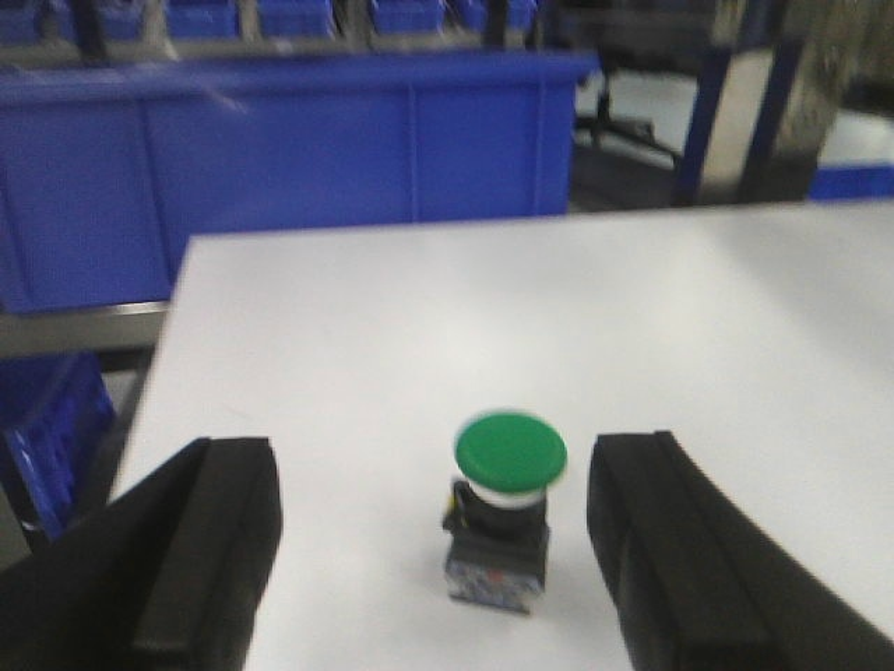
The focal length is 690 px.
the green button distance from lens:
21.9 centimeters
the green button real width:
3.6 centimeters
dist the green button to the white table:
22.0 centimeters
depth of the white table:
43.2 centimeters
